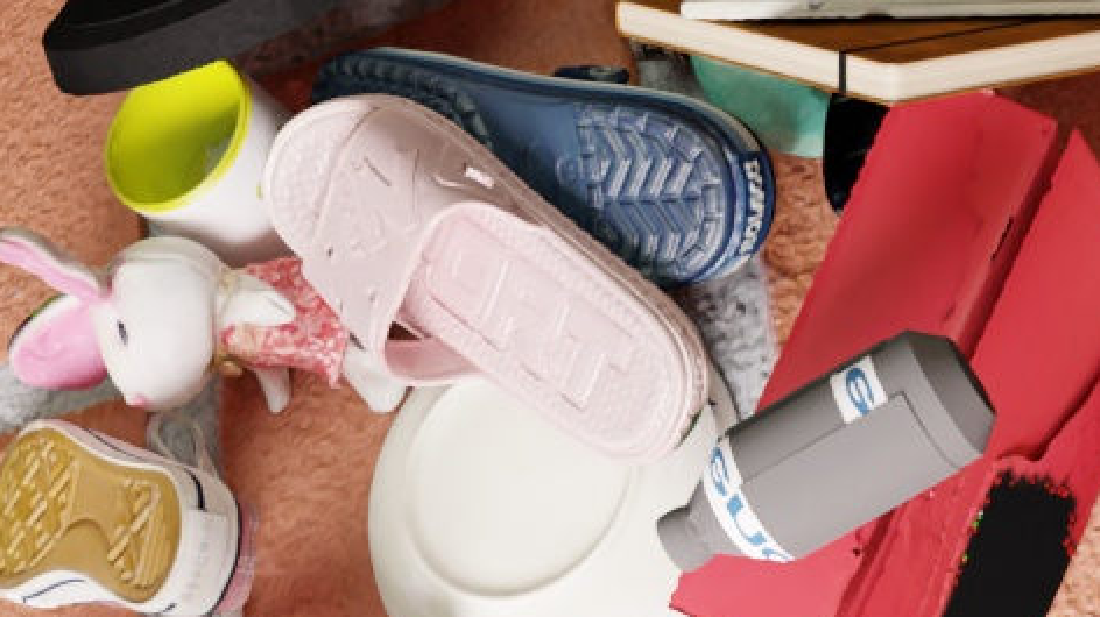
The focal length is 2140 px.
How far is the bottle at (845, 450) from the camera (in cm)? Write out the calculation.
Opposite edges: (665, 552), (977, 377)
Real size across the line of sight ≈ 11.2 cm
Size in the image = sqrt((977 - 665)^2 + (552 - 377)^2) = 358 px
Distance from the camera = focal length * real size / size in the image = 2140 * 11.2 / 358 = 66.9 cm
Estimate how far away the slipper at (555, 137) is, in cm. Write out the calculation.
Opposite edges: (341, 55), (743, 266)
Real size across the line of sight ≈ 20.1 cm
Size in the image = sqrt((743 - 341)^2 + (266 - 55)^2) = 454 px
Distance from the camera = focal length * real size / size in the image = 2140 * 20.1 / 454 = 94.7 cm
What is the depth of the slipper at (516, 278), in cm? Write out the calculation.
Opposite edges: (280, 129), (673, 449)
Real size across the line of sight ≈ 21.1 cm
Size in the image = sqrt((673 - 280)^2 + (449 - 129)^2) = 507 px
Distance from the camera = focal length * real size / size in the image = 2140 * 21.1 / 507 = 89.1 cm
